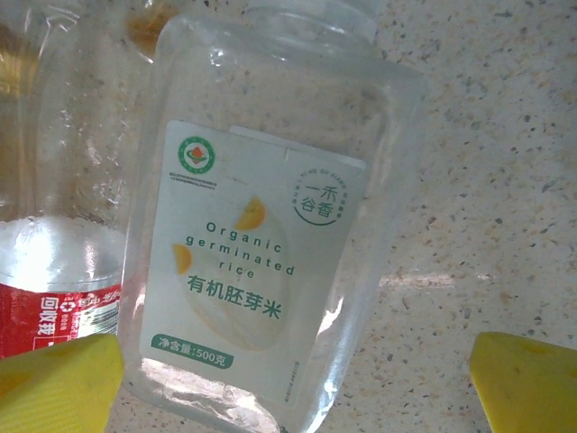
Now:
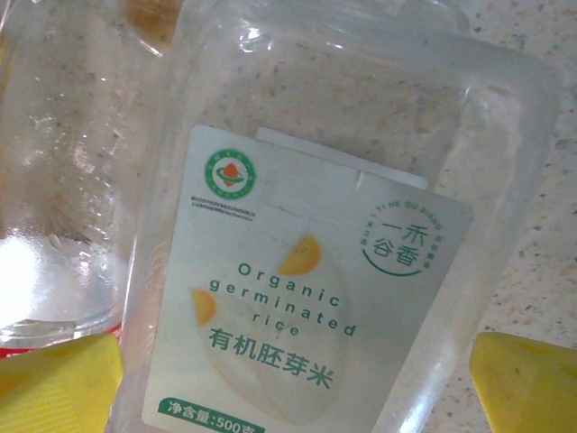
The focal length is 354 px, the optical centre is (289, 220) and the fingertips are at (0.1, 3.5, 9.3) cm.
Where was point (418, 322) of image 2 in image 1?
[337, 260]
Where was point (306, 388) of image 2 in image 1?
[262, 320]
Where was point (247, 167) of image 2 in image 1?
[208, 149]
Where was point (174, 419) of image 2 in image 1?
[164, 352]
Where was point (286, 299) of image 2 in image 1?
[242, 249]
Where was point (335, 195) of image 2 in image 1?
[271, 167]
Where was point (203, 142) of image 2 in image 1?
[176, 132]
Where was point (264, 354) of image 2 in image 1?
[229, 294]
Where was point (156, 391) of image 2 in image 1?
[149, 329]
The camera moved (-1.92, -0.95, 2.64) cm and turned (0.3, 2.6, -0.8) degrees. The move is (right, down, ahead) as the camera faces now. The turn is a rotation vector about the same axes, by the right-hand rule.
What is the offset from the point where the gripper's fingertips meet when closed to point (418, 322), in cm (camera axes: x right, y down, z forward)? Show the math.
Match in image 1: (337, 260)
Lens distortion: small
Corrected for the turn = (337, 260) rotated by (-0.3, -2.6, 0.8) degrees = (320, 262)
Disparity in x = 320 − 418 = -98 px
Pixels from centre = 320 − 289 = 31 px
Depth = (focal length × move right − pixels from centre × move ahead) ÷ disparity = (354 × (-1.92) − 31 × 2.64) ÷ (-98) = (-679.68 − 81.84) ÷ (-98) = -761.52 ÷ (-98) = 7.8 cm
Right of the camera = (x − centre x) × depth ÷ focal length = (418 − 289) × 7.8 ÷ 354 = 2.8 cm
Down from the camera = (y − centre y) × depth ÷ focal length = (322 − 220) × 7.8 ÷ 354 = 2.2 cm
From the fingertips = (right, down, depth) − fingertips = (2.8, 2.2, 7.8) − (0.1, 3.5, 9.3) = (2.7, -1.3, -1.5) cm
Between the fingers? maybe
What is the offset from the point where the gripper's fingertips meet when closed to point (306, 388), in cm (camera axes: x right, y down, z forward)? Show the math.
Match in image 1: (262, 320)
Lens distortion: small
Corrected for the turn = (262, 320) rotated by (-0.3, -2.6, 0.8) degrees = (244, 322)
Disparity in y = 322 − 388 = -66 px
Pixels from centre = 322 − 220 = 102 px
Depth = (focal length × move down − pixels from centre × move ahead) ÷ disparity = (354 × (-0.95) − 102 × 2.64) ÷ (-66) = (-336.3 − 269.28) ÷ (-66) = -605.58 ÷ (-66) = 9.2 cm
Right of the camera = (x − centre x) × depth ÷ focal length = (306 − 289) × 9.2 ÷ 354 = 0.4 cm
Down from the camera = (y − centre y) × depth ÷ focal length = (388 − 220) × 9.2 ÷ 354 = 4.4 cm
From the fingertips = (right, down, depth) − fingertips = (0.4, 4.4, 9.2) − (0.1, 3.5, 9.3) = (0.3, 0.9, -0.1) cm
Between the fingers? yes
